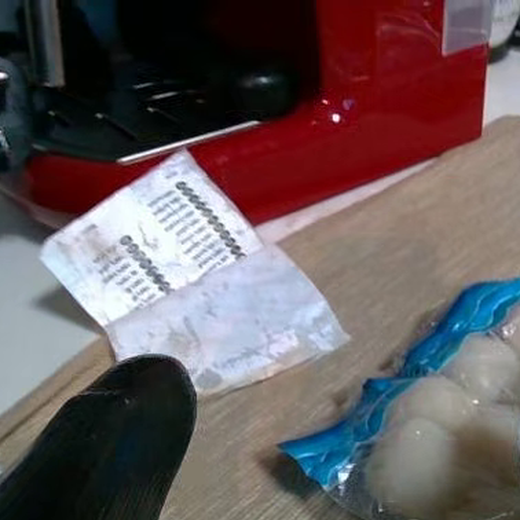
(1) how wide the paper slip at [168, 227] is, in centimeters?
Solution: 4.2 cm.
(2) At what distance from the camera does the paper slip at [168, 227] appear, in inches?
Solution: 8.8 in.
